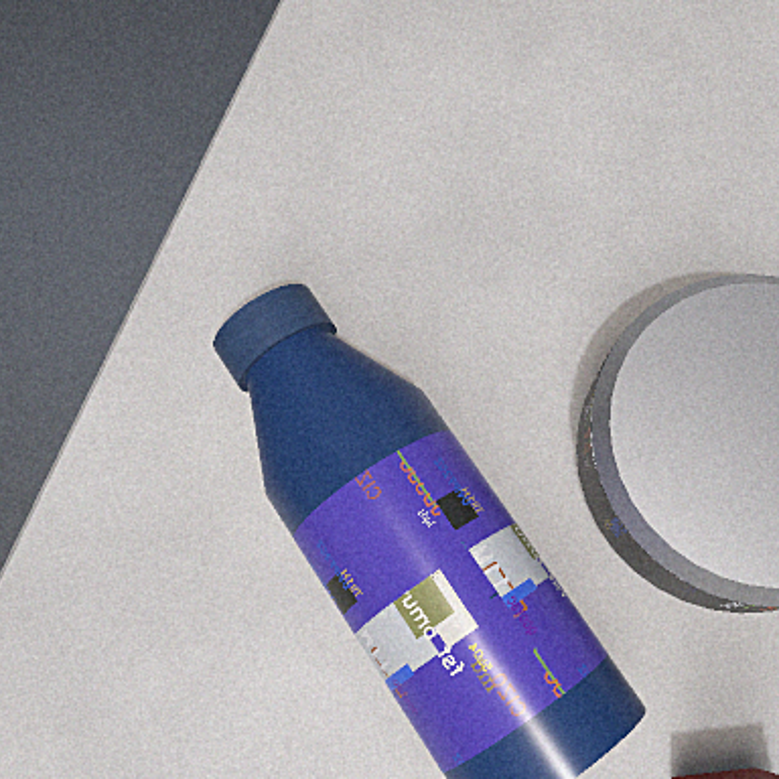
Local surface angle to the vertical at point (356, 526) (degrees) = 66
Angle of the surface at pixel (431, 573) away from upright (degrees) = 86
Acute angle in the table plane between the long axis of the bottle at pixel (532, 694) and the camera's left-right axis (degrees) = 56
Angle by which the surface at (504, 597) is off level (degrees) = 22
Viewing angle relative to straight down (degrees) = 16
